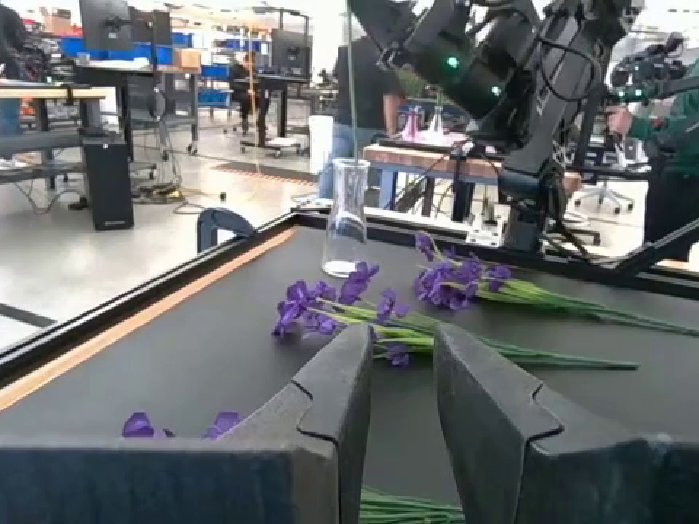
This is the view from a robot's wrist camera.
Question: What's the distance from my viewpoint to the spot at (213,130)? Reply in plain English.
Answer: Roughly 5.445 meters.

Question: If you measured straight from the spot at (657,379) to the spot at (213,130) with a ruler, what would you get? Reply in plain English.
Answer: 5.575 meters or so.

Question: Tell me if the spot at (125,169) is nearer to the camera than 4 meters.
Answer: yes

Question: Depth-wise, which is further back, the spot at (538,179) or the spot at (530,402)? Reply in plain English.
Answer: The spot at (538,179) is the more distant one.

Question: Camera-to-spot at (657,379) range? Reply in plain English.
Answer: Approximately 0.438 meters.

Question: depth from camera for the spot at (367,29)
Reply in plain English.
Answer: Depth: 0.493 meters.

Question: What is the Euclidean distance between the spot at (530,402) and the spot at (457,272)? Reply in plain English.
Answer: I get 0.487 meters.

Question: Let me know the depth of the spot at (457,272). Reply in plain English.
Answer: That's 0.544 meters.

